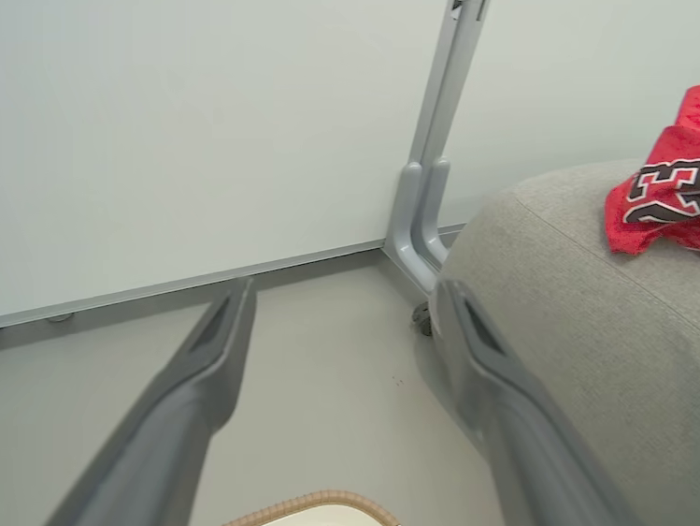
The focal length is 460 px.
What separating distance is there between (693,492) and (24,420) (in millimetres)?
723

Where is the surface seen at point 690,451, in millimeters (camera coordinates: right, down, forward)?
(291, 161, 386)

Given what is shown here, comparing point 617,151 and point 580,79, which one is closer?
point 580,79

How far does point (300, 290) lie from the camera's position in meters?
0.82

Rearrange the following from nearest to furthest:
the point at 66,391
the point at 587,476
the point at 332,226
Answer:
the point at 587,476, the point at 66,391, the point at 332,226

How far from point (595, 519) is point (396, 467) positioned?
0.58 meters

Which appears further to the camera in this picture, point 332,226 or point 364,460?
point 332,226

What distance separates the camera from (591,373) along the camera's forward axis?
45.1 cm

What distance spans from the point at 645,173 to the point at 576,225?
0.265 ft

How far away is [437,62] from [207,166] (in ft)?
1.26

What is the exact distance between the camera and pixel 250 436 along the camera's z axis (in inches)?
23.11

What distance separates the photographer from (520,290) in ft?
1.67

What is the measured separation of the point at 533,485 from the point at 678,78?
1.34 m

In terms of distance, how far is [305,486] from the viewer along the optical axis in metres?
0.55

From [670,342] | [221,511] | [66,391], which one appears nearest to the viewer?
[670,342]

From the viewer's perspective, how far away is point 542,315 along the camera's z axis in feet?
1.61

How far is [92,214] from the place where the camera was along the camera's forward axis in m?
0.55

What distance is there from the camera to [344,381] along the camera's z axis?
0.68 meters

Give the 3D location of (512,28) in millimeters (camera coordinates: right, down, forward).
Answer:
(261, -376, 731)

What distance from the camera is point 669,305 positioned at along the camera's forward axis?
414mm

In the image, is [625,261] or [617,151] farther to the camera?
[617,151]

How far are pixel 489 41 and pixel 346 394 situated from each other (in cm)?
59.2

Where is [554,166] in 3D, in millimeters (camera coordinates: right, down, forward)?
(456, -216, 1022)
